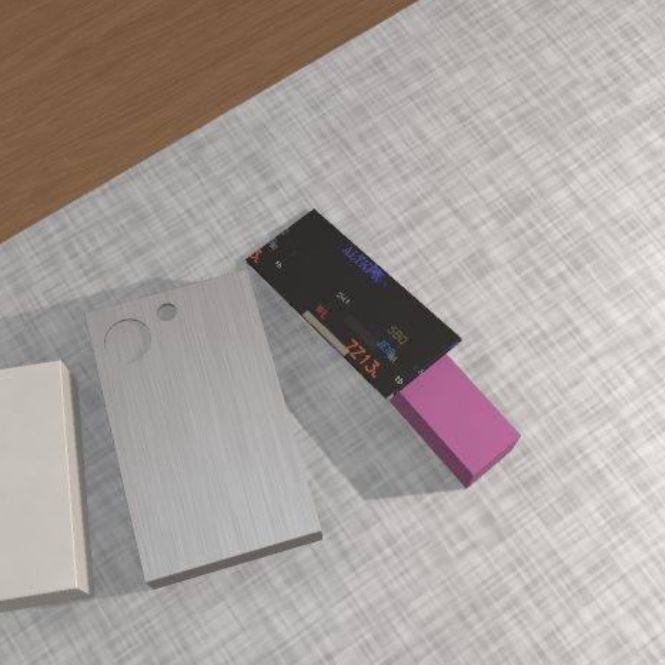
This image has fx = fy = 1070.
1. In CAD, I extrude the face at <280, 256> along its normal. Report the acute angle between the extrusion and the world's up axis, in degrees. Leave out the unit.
18
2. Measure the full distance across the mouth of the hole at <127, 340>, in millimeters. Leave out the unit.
34
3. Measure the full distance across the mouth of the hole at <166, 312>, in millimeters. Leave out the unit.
14
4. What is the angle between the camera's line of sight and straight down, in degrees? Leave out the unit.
20
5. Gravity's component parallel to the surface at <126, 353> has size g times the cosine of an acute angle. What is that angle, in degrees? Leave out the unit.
90
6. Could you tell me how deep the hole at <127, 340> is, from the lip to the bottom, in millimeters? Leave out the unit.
3
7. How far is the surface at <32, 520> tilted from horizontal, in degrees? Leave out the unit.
0
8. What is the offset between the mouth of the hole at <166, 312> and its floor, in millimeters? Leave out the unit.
5
